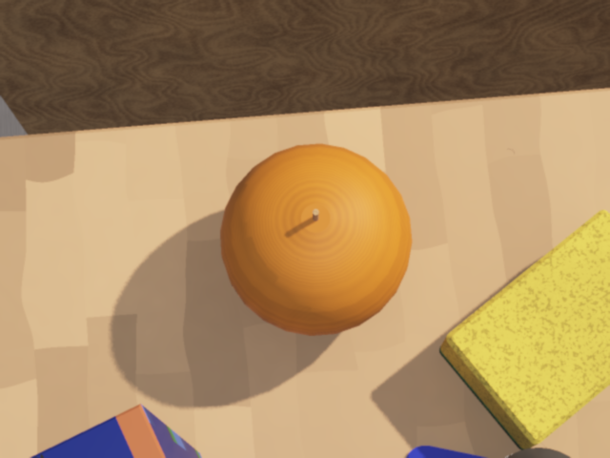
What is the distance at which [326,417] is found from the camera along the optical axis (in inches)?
23.65

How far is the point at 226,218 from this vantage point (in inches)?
22.34

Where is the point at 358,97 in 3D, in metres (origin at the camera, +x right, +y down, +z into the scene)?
(0.044, -0.107, 1.091)

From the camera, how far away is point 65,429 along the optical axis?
60.0 centimetres

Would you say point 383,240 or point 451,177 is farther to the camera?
point 451,177

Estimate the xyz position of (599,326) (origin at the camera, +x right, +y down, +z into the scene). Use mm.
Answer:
(125, 42, 570)

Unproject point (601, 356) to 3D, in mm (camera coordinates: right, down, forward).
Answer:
(126, 54, 567)

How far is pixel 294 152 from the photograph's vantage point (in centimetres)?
56.5

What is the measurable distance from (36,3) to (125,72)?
14.1 cm

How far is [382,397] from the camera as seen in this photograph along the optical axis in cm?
60.2

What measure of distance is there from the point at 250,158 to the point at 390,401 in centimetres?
13.0

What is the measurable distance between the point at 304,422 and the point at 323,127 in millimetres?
138

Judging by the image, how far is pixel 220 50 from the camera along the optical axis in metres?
0.964

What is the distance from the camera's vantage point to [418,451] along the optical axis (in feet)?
1.951

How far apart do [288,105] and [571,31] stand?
0.791ft

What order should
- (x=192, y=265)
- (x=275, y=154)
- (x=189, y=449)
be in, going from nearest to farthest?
(x=189, y=449)
(x=275, y=154)
(x=192, y=265)

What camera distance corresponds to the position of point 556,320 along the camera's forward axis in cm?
57.1

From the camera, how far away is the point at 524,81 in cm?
108.6

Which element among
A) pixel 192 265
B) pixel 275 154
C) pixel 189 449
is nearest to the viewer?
pixel 189 449

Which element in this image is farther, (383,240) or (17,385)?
(17,385)

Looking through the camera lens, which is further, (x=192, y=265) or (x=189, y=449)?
(x=192, y=265)

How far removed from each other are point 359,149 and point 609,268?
0.130m
